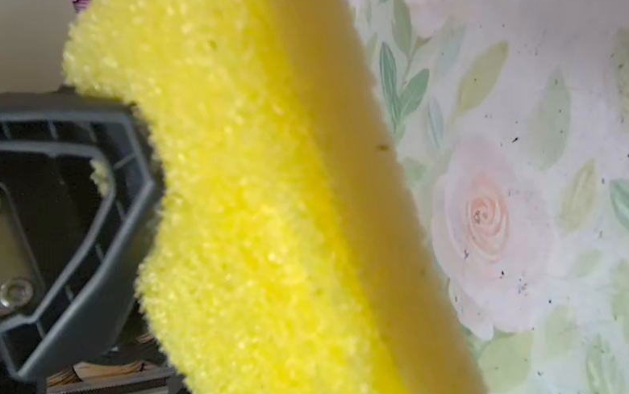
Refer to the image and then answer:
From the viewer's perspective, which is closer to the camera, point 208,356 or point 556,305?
point 208,356

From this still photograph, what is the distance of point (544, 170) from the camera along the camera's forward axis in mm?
262

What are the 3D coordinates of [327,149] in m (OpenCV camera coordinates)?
(0.003, -0.006, 0.083)

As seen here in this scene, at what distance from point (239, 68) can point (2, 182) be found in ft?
0.29

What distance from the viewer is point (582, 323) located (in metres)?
0.24

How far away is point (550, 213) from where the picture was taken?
0.26m

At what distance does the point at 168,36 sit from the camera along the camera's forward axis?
0.09 metres

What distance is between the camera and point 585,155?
0.774ft

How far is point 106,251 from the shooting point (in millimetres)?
120

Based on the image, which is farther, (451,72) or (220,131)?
(451,72)

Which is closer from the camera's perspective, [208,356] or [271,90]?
[271,90]

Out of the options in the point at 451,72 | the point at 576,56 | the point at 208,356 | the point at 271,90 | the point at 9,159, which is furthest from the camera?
the point at 451,72

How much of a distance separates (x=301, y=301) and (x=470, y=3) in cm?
28.0

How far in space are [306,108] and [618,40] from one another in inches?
7.84

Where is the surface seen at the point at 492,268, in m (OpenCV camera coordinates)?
(0.105, 0.040, 0.303)

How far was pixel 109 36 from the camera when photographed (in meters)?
0.10

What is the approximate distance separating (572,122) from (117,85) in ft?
0.69

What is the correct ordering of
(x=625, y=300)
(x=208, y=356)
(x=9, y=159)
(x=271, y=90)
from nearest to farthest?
(x=271, y=90) → (x=208, y=356) → (x=9, y=159) → (x=625, y=300)

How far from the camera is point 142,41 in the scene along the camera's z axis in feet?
0.33

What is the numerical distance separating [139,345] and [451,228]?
0.722ft

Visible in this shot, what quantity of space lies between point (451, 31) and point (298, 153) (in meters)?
0.29

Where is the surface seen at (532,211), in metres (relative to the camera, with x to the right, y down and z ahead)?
(0.116, 0.008, 0.270)

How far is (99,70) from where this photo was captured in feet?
0.36
